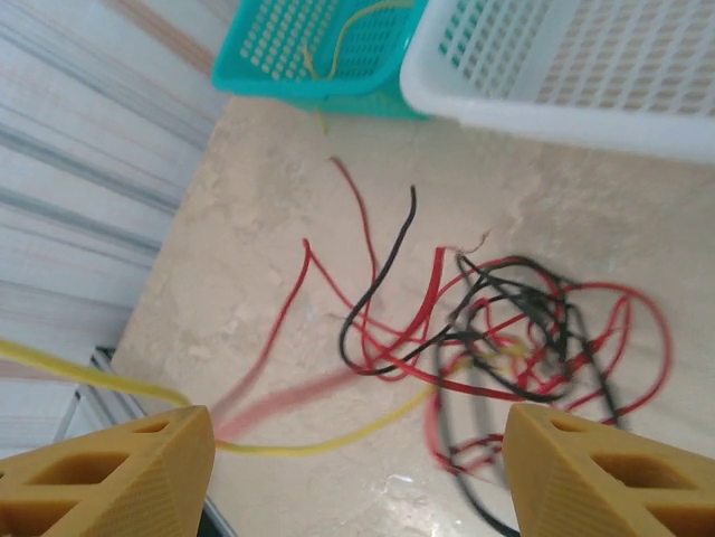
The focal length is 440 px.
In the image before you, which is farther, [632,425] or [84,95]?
[84,95]

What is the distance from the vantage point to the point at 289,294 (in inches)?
17.87

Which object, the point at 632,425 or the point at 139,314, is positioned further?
the point at 139,314

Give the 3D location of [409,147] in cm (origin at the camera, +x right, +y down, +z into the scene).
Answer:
(5.1, -11.1, 41.0)

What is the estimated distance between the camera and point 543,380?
285 millimetres

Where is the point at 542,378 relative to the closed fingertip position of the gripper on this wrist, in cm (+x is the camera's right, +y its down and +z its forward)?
(12.2, 4.0, 19.2)

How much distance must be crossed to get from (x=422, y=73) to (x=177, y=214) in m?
0.475

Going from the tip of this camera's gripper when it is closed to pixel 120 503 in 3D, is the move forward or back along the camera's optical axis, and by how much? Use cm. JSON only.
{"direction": "back", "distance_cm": 3.3}

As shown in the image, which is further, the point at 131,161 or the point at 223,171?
the point at 131,161

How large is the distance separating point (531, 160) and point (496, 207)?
0.142ft

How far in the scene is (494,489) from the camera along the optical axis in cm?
28.6

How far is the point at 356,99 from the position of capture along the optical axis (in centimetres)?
37.5

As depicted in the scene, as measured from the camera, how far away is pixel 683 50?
0.929ft

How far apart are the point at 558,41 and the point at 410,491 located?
358mm

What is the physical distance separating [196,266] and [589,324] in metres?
0.466

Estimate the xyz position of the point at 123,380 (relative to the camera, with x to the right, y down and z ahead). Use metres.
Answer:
(-0.311, 0.155, 0.588)

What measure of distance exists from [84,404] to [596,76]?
75.9 cm

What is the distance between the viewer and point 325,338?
40.8 cm

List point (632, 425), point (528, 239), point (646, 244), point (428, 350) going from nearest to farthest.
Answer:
point (632, 425) < point (646, 244) < point (528, 239) < point (428, 350)

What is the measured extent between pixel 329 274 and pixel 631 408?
266mm

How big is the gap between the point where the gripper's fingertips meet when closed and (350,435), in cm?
28.9

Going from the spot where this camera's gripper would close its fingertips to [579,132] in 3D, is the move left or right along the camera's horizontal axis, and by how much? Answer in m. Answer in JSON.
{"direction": "right", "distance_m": 0.108}

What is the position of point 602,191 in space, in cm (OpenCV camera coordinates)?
(16.8, -5.0, 29.6)

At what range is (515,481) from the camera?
89 millimetres

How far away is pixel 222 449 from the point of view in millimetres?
451

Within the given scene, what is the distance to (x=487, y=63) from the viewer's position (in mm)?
321

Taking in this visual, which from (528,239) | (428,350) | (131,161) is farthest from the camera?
(131,161)
